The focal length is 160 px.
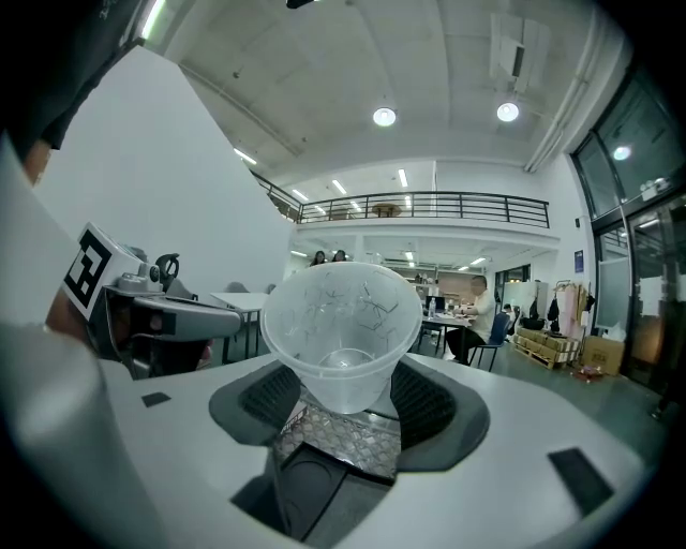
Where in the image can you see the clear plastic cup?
[341,322]

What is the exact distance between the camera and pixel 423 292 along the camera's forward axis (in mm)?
7259

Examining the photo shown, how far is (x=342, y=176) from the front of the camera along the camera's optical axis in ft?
20.371

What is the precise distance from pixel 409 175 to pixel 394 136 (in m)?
1.887

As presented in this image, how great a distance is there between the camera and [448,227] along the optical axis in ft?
10.896

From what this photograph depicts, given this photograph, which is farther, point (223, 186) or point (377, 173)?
point (377, 173)

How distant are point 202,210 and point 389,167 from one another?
599.1 centimetres

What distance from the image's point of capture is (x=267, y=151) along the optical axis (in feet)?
17.079

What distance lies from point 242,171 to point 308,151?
4.368 metres

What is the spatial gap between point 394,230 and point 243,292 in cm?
353.4

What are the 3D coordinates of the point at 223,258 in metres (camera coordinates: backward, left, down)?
(-1.994, 1.712, -0.221)

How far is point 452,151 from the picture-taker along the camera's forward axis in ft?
11.061

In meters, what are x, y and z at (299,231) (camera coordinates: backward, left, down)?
(-5.202, 1.480, -1.446)

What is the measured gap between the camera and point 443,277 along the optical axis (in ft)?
23.234

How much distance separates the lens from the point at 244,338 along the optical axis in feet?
6.773

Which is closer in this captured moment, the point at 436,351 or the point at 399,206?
the point at 436,351

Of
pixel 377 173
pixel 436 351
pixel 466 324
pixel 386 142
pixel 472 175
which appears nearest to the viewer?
pixel 466 324

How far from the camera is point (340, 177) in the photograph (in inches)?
247.76
